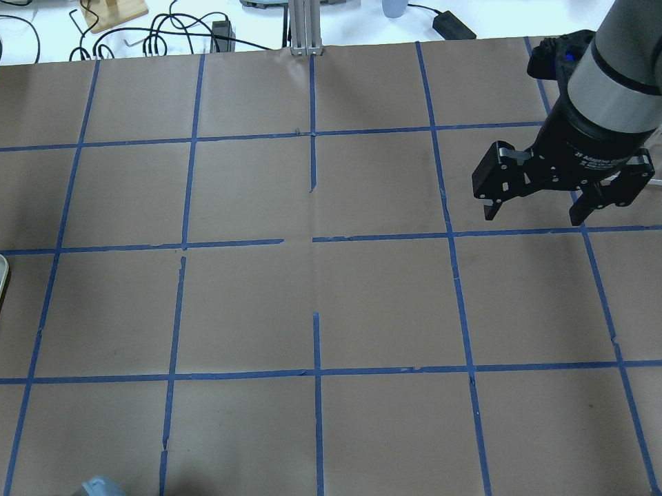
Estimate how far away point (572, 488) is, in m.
0.70
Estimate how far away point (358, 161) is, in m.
0.95
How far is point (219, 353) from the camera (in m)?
0.80
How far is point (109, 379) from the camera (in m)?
0.80
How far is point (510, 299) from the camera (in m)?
0.82
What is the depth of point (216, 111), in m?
1.02
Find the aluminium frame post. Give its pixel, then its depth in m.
(305, 15), 0.974 m
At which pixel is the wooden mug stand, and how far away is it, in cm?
(109, 12), 125.9 cm
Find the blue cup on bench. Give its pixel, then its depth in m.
(393, 9), 1.190 m
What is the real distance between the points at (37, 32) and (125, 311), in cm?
89.2
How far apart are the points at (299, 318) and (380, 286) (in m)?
0.15
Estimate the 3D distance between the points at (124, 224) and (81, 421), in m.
0.36
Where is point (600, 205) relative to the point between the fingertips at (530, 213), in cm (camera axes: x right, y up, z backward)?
4.7, 0.5, 4.8
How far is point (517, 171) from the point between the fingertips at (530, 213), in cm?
7.4
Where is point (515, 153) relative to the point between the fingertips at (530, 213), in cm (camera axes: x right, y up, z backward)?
-5.4, 4.9, 8.5
